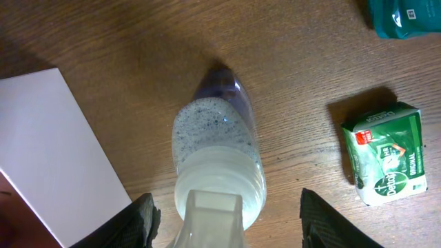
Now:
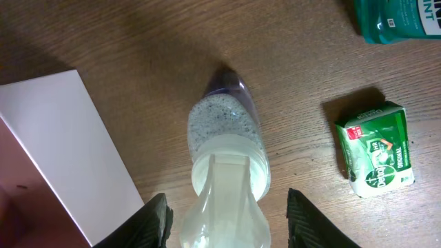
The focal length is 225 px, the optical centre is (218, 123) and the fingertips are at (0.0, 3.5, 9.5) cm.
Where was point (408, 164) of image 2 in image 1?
[422, 171]
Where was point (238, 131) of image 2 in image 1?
[231, 143]
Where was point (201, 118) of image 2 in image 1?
[188, 125]
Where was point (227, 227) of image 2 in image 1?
out of view
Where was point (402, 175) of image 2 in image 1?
[414, 182]
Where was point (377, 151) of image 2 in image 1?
[389, 157]
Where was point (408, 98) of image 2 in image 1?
[423, 99]
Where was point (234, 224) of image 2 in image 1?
out of view
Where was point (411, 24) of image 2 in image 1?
[437, 15]
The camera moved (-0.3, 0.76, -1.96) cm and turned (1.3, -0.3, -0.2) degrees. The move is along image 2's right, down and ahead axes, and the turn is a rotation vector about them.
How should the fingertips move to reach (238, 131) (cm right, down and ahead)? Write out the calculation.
Match in image 1: (231, 143)
Lens distortion: small
Corrected for the turn = (231, 143) rotated by (-1.3, 0.3, 0.2) degrees = (232, 148)
Disparity in y = 148 − 131 = 17 px
Pixels from centre = 148 − 123 = 25 px
Depth = (focal length × move down − pixels from centre × move ahead) / disparity = (225 × 0.76 − 25 × (-1.96)) / 17 = (171 − (-49)) / 17 = 220 / 17 = 12.9 cm
Right of the camera = (x − centre x) × depth / focal length = (238 − 218) × 12.9 / 225 = 1.1 cm
Down from the camera = (y − centre y) × depth / focal length = (131 − 123) × 12.9 / 225 = 0.5 cm
Offset = (right, down, depth) − fingertips = (1.1, 0.5, 12.9) − (0.0, 3.5, 9.5) = (1.1, -3.0, 3.4) cm
Between the fingers? no
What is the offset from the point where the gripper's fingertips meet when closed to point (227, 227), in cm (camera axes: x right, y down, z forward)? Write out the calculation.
Match in image 1: out of view, so can't triangulate
Estimated depth ≈ 8.4 cm
Right of the camera = (x − centre x) × depth / focal length = (227 − 218) × 8.4 / 225 = 0.3 cm
Down from the camera = (y − centre y) × depth / focal length = (227 − 123) × 8.4 / 225 = 3.9 cm
Offset = (right, down, depth) − fingertips = (0.3, 3.9, 8.4) − (0.0, 3.5, 9.5) = (0.3, 0.4, -1.1) cm
Between the fingers? yes
